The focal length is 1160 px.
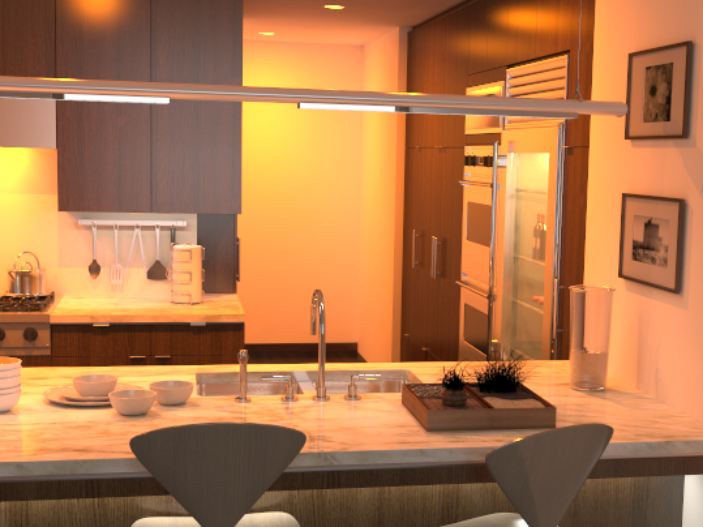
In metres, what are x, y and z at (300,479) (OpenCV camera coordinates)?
(-0.13, 0.57, 3.04)

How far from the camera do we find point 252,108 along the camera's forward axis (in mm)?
9688

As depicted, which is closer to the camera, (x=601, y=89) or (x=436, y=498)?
(x=436, y=498)

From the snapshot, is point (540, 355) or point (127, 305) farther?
point (127, 305)

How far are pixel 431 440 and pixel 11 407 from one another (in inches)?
49.2

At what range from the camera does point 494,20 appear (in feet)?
19.4

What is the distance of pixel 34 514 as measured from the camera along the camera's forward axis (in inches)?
128

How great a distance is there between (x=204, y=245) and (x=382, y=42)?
3.13 meters

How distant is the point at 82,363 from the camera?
5.55m

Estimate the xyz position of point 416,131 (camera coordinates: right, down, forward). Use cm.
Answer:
(45, -90, 786)

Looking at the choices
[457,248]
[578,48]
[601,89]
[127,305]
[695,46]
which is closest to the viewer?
[695,46]

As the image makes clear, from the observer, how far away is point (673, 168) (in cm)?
365

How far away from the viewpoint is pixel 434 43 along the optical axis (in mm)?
7312

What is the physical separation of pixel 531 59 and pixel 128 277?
2.40 metres

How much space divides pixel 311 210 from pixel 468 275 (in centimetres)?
358

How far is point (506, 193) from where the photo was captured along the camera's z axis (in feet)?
18.4

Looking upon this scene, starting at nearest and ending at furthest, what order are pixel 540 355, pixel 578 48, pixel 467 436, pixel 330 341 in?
pixel 467 436
pixel 578 48
pixel 540 355
pixel 330 341

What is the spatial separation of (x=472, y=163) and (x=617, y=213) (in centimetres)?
218

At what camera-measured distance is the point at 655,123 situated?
376cm

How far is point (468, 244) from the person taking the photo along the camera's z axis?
6380 mm

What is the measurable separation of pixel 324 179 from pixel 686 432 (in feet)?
22.2

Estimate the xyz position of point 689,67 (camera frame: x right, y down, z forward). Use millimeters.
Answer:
(1040, -606, 3506)

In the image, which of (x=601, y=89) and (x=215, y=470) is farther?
(x=601, y=89)
